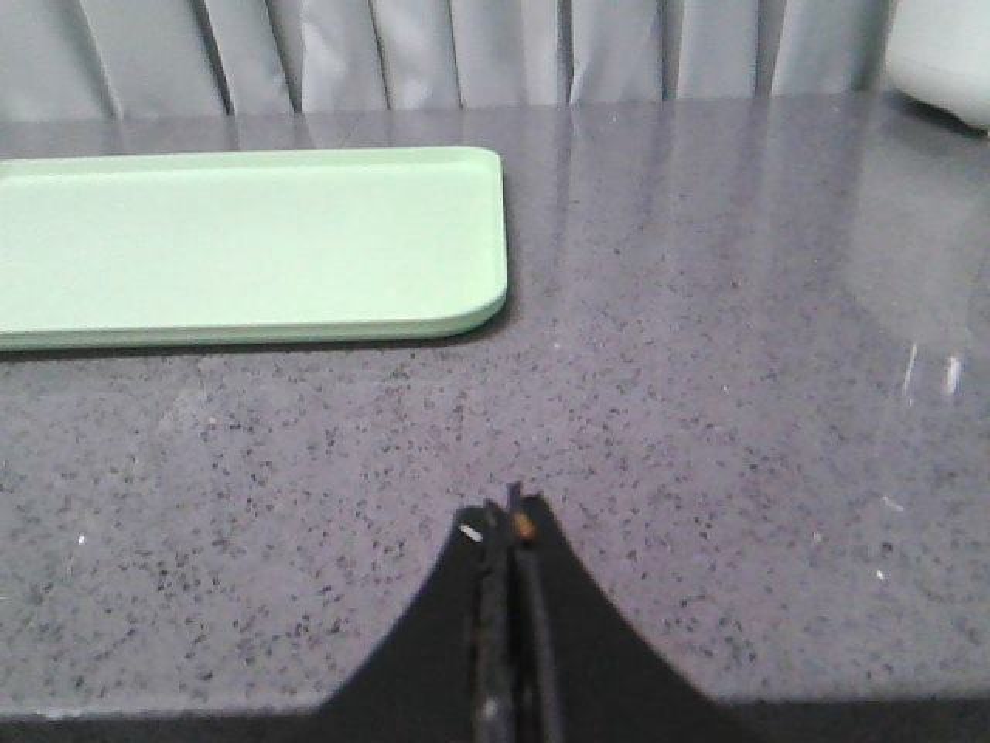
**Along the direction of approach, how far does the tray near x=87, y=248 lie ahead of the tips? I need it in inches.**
Approx. 12.2 in.

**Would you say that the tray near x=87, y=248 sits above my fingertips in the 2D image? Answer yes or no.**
Yes.

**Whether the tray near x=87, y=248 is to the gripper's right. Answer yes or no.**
No

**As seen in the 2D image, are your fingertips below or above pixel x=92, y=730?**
Above.

